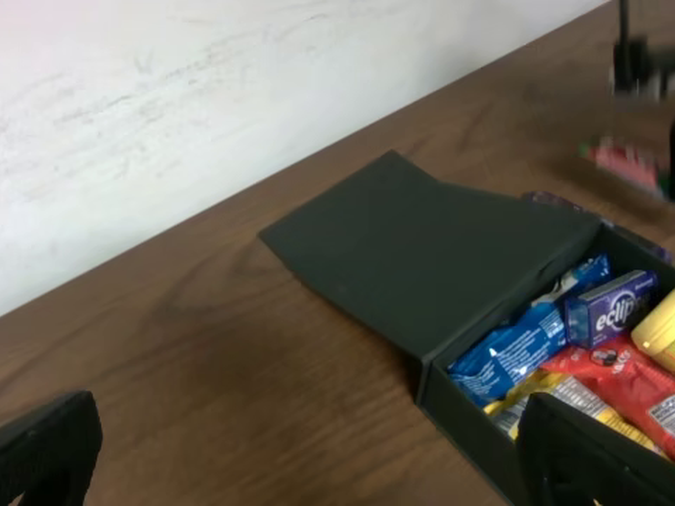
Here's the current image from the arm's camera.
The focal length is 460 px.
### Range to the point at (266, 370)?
About 40.7 cm from the camera.

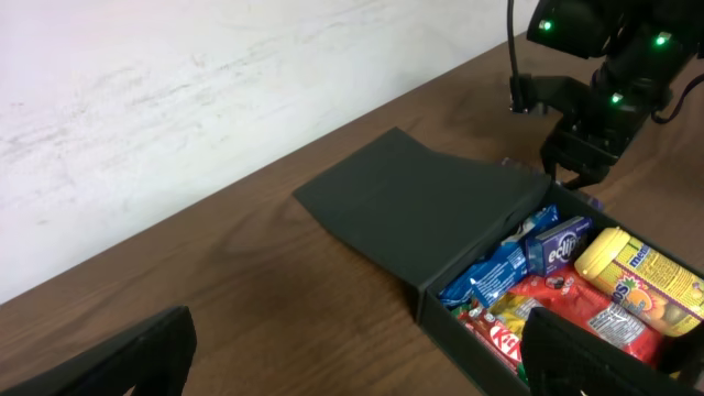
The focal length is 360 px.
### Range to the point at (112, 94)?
About 38.4 cm from the camera.

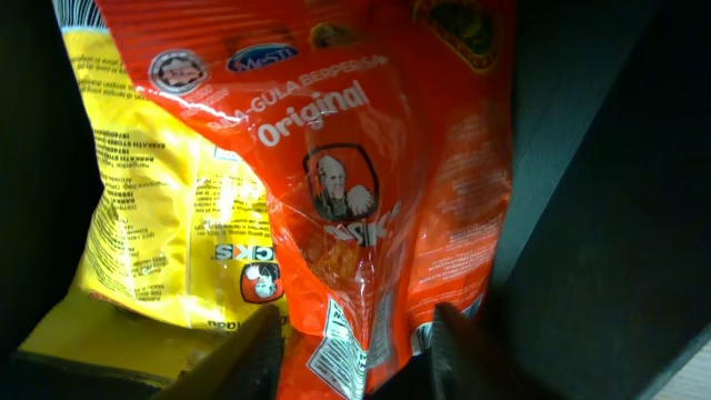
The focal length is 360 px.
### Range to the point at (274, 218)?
About 8.4 cm from the camera.

